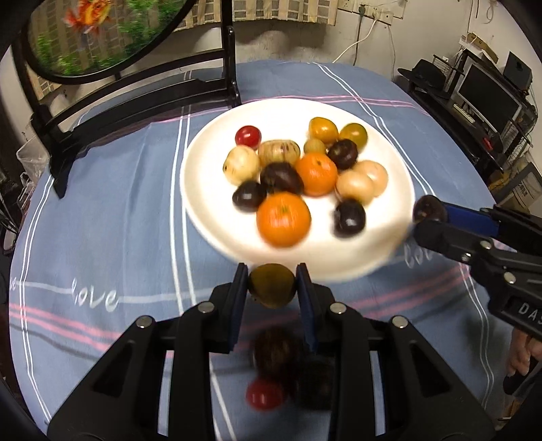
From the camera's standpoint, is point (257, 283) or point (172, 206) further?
point (172, 206)

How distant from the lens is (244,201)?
18.4 centimetres

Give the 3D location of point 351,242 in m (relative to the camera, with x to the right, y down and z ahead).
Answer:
(0.077, 0.026, 0.187)

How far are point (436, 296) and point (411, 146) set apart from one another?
0.228 m

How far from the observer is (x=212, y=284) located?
17.0 cm

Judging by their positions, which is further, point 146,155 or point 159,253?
point 146,155

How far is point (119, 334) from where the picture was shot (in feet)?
0.440

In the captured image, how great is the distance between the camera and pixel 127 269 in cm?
16.8

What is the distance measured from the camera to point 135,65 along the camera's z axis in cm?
59.1

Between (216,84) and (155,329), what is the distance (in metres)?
0.326

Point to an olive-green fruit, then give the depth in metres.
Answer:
(272, 284), 0.108 metres

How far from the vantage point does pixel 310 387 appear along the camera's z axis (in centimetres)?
11.2

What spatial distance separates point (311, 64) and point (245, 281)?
19.62 inches

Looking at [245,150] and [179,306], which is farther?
[245,150]

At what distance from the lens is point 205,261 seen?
179mm

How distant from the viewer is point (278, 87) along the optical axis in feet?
1.090

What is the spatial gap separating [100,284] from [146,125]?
0.860 ft

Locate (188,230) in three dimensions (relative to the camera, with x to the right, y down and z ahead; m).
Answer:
(-0.081, 0.015, 0.193)
